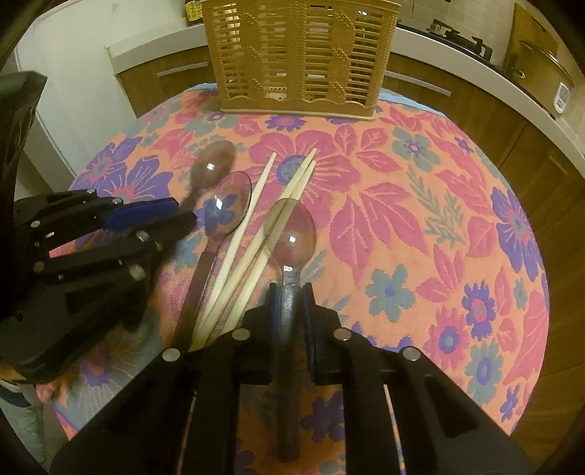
- closest to lens, pixel (400,98) or pixel (450,243): pixel (450,243)
- pixel (124,356) or pixel (234,337) in front: pixel (234,337)
- relative depth pixel (203,112) wrt pixel (446,371): 133 mm
- Euclidean pixel (234,337)–pixel (446,371): 133 mm
- pixel (203,112) distance from pixel (124,356): 269 mm
- pixel (356,345) z distance from camera: 72 mm
- est. distance pixel (450,243) to pixel (356,345): 129 mm
